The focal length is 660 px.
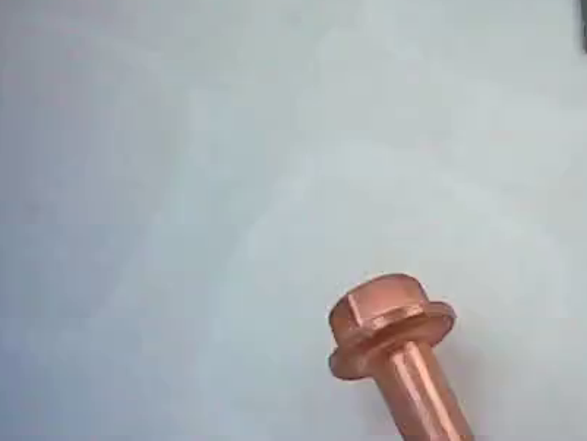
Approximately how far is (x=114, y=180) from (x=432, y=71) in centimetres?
12.0

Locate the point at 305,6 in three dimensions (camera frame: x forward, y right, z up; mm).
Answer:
(226, 4, 74)

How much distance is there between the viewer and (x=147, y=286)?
0.253 meters

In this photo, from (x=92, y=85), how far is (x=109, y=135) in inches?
0.71

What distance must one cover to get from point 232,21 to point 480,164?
0.337 feet

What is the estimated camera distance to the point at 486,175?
23.8cm

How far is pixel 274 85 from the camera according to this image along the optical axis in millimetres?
233

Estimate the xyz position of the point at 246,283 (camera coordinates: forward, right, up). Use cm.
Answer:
(25.1, -1.7, -2.3)

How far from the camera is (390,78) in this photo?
0.757 feet

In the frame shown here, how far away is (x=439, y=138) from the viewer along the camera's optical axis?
9.27 inches

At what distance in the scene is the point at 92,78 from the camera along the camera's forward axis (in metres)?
0.235

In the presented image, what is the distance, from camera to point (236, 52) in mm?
231

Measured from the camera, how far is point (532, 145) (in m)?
0.235

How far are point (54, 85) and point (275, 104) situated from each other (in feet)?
0.251

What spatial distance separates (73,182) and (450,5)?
14.8 cm

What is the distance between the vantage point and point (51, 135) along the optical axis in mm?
240

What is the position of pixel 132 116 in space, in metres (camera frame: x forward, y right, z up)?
(0.238, -0.057, 0.037)

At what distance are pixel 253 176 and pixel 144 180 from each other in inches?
1.55
